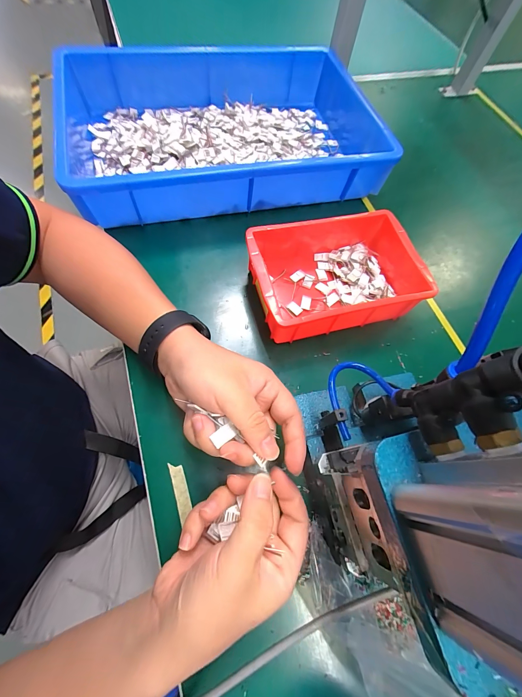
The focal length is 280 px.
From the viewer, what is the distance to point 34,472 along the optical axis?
29.8cm

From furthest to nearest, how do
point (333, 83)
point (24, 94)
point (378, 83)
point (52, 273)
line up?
point (24, 94), point (378, 83), point (333, 83), point (52, 273)

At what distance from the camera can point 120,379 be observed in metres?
0.503

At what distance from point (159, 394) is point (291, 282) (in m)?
0.212

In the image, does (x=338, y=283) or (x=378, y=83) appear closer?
(x=338, y=283)

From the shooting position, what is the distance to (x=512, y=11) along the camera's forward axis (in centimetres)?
44.8

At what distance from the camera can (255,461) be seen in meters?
0.219

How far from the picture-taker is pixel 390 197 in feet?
1.544

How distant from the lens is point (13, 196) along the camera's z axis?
25.2 centimetres

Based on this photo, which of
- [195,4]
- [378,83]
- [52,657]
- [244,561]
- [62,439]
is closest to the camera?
[244,561]

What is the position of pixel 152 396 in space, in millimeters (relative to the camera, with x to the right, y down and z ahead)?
(-114, 50, 298)

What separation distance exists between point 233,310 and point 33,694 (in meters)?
0.349

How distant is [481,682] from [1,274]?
1.310 ft

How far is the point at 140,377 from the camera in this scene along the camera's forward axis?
303 mm

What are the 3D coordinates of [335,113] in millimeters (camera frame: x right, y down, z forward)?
(131, -412, 497)

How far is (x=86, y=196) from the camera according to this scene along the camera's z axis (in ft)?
1.019

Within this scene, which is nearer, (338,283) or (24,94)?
(338,283)

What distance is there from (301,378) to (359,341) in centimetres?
9.0

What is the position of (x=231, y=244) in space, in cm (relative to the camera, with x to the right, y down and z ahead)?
(-4.1, -14.2, 38.7)

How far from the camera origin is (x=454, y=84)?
0.563 metres

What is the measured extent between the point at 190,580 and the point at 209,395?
11.9cm

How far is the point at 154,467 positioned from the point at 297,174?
0.374m

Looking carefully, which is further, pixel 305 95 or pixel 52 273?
pixel 305 95
